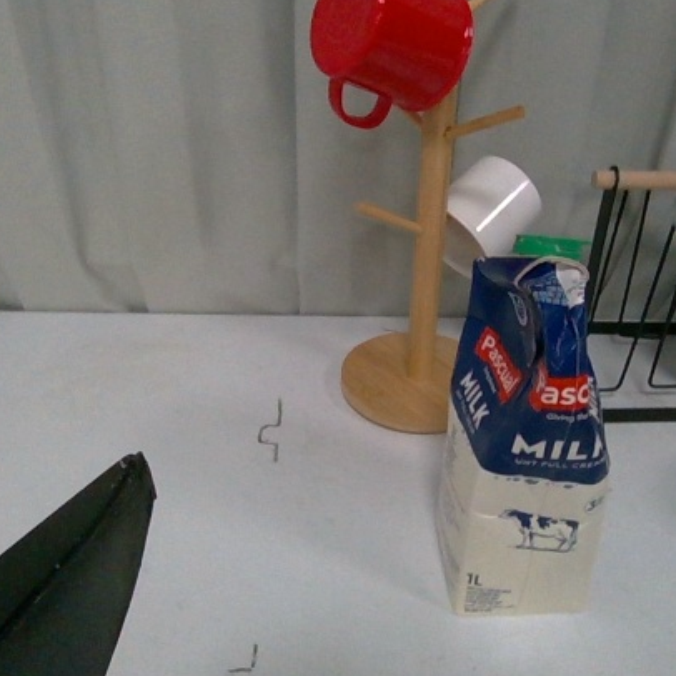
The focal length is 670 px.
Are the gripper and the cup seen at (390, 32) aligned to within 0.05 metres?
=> Yep.
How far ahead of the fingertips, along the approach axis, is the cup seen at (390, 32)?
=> Approximately 299 millimetres.
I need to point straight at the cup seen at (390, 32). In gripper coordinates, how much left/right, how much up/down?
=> Right 12 millimetres, up 27 millimetres.
